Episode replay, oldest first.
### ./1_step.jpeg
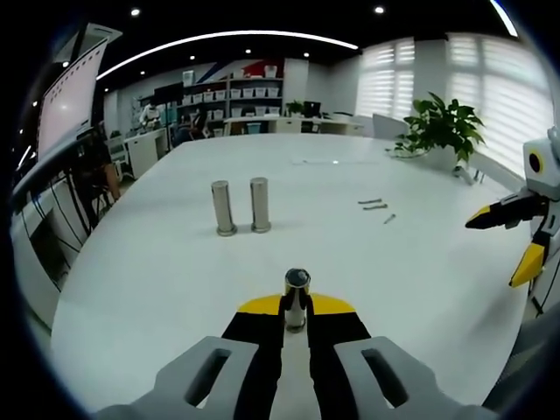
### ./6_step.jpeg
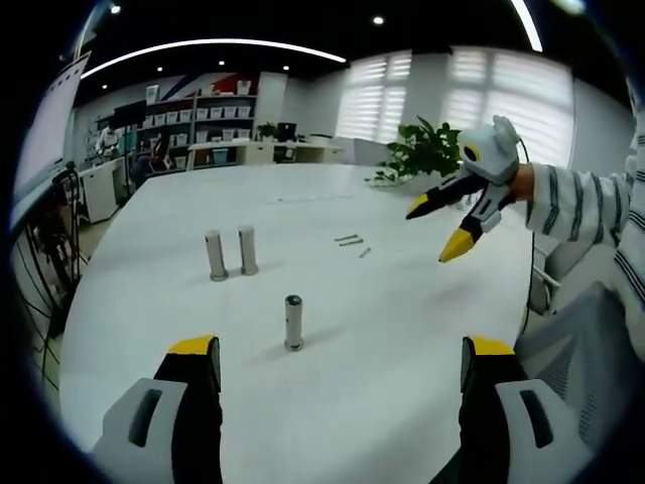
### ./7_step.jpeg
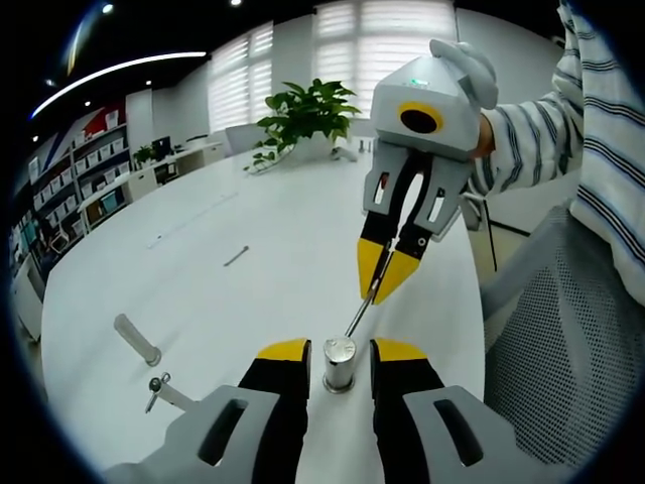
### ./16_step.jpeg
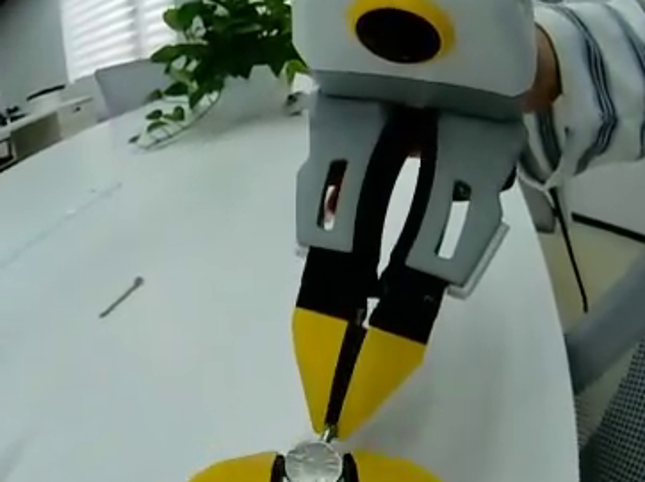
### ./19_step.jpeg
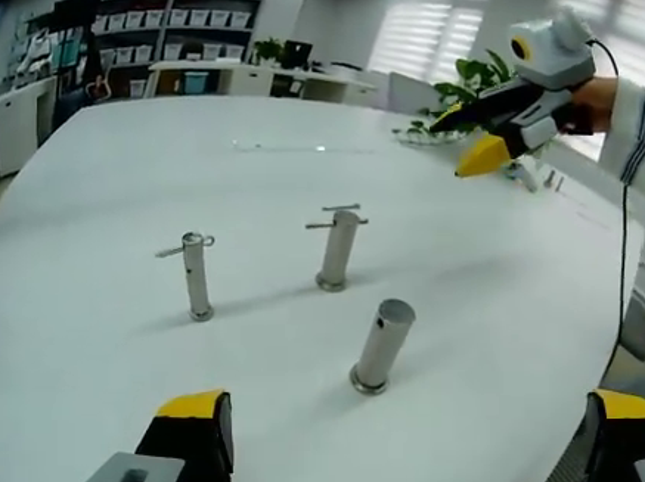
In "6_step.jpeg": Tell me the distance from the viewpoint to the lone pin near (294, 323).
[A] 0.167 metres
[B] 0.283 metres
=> A
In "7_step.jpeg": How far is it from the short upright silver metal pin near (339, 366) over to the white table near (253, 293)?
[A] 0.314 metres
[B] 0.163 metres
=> B
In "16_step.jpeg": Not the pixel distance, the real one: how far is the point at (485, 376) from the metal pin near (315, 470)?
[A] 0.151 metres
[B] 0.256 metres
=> A
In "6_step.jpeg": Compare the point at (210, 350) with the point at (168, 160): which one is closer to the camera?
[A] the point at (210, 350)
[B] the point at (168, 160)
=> A
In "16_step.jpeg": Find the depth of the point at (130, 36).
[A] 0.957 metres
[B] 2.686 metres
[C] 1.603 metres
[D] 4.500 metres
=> B
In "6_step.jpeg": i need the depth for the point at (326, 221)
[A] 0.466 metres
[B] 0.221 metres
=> A
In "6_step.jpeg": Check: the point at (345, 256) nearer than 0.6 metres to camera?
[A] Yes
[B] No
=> A
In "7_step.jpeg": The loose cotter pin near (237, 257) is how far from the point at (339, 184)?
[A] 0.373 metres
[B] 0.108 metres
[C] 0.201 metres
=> A
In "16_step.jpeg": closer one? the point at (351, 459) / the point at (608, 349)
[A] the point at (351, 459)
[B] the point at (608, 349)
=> A
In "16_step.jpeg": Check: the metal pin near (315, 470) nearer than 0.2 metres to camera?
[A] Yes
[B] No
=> A
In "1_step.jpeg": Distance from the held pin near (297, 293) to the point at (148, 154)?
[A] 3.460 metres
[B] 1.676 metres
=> A
